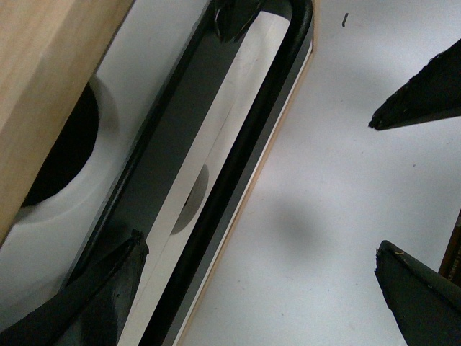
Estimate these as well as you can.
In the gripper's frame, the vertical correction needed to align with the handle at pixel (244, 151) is 3 centimetres up.
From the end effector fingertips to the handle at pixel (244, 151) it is 3 centimetres.
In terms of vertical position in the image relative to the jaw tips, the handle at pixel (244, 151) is further up.
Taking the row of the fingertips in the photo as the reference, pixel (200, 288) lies below it.
